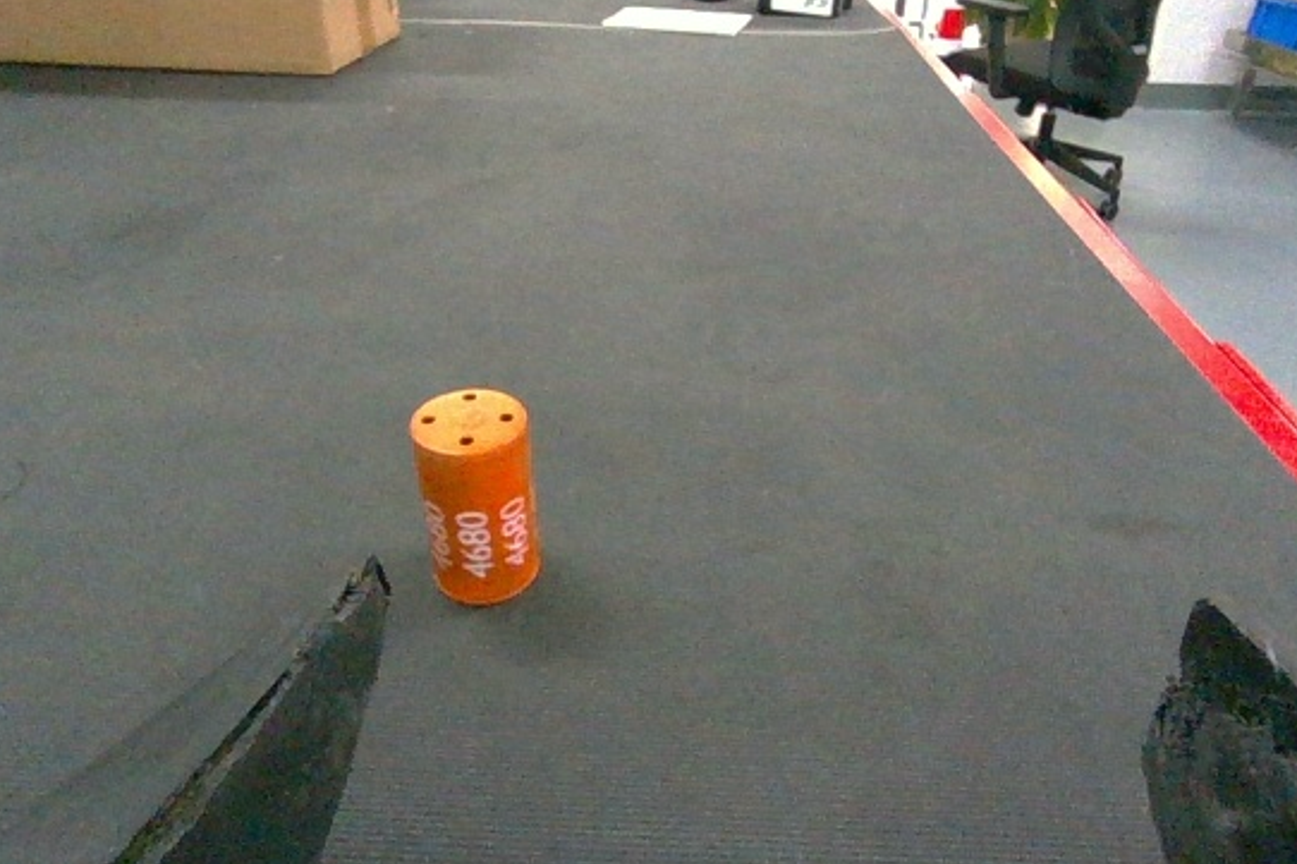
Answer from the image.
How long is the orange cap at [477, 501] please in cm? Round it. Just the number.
9
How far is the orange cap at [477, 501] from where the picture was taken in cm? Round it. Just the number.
37
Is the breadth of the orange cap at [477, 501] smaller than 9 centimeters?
Yes
